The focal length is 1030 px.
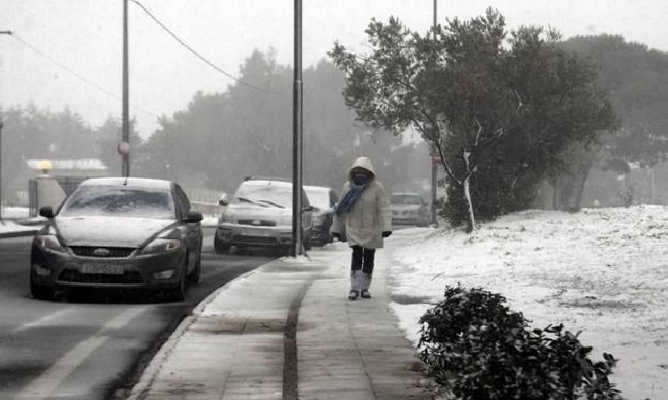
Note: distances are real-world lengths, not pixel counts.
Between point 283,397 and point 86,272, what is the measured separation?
603 centimetres

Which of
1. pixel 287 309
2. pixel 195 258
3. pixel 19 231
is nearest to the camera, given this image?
pixel 287 309

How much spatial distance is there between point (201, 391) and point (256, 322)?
11.4 feet

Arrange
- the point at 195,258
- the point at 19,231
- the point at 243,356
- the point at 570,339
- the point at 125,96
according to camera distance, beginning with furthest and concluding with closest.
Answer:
the point at 125,96 > the point at 19,231 > the point at 195,258 > the point at 243,356 > the point at 570,339

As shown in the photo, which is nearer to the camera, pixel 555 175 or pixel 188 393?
pixel 188 393

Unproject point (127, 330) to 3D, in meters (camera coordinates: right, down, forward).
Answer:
(-1.99, 1.26, 9.94)

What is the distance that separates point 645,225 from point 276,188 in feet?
28.6

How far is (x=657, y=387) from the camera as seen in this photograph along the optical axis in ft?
21.3

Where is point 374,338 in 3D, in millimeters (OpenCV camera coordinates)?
(355, 1210, 9023)

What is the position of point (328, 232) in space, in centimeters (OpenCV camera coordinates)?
(-14, 89, 2828)

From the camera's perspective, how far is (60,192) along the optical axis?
4428cm

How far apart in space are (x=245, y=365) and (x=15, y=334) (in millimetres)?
2820

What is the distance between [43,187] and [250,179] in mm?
21047

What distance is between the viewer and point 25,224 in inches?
1437

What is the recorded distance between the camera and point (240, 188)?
24453 mm

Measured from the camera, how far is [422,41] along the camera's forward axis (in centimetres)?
2484

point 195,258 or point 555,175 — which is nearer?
point 195,258

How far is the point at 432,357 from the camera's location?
659 cm

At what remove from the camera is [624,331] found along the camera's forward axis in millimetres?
8891

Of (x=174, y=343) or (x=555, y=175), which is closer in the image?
(x=174, y=343)

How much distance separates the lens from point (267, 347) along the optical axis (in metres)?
8.58

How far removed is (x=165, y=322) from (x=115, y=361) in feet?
8.07

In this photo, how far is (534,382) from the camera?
500cm
